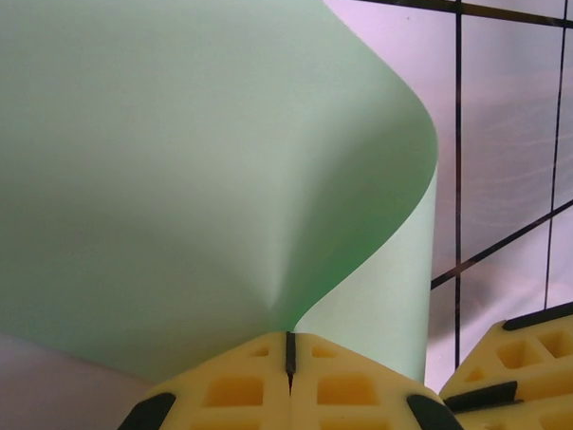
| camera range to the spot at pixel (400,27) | 11.6 centimeters. |
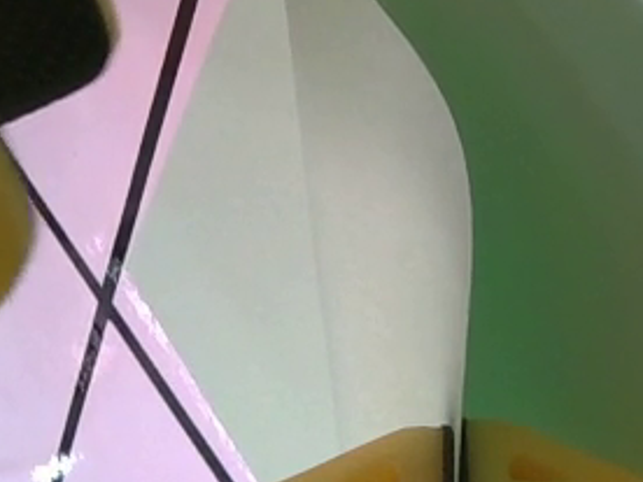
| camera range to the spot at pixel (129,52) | 15.4 centimeters. |
